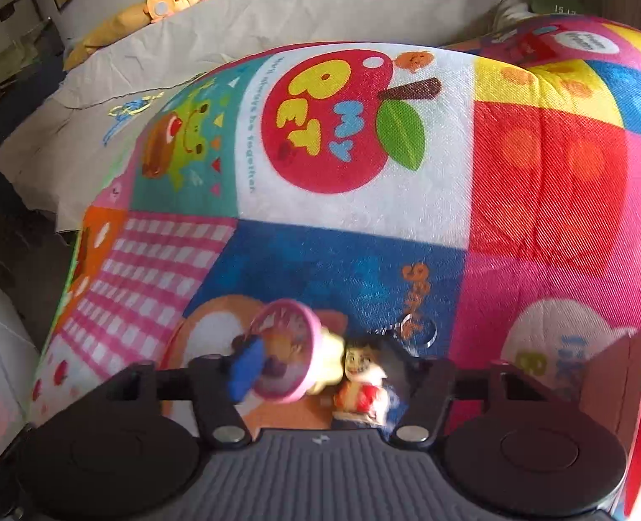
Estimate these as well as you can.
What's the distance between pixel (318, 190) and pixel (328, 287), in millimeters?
74
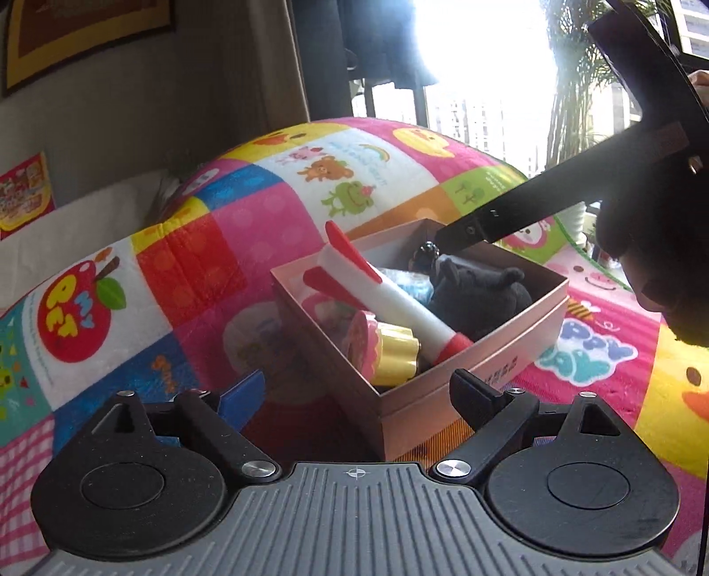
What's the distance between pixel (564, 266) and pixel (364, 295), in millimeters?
347
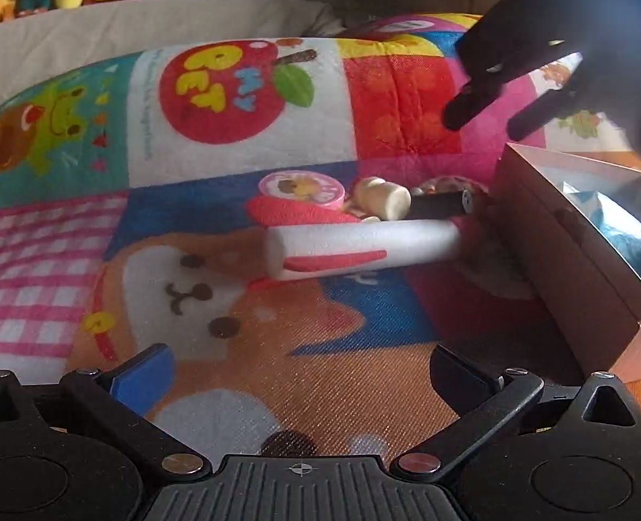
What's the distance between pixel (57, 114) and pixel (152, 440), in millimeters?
387
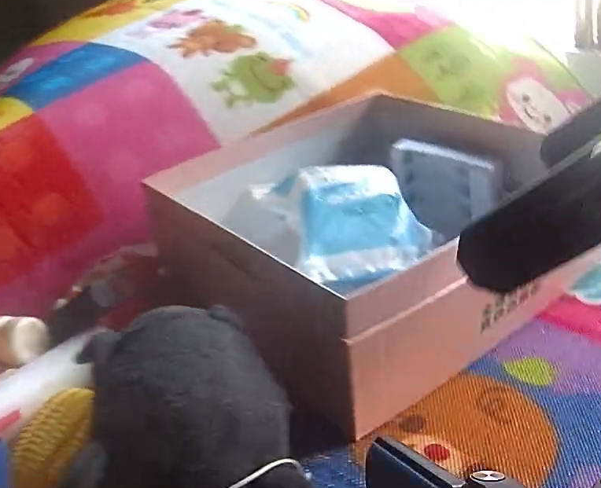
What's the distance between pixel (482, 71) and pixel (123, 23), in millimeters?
345
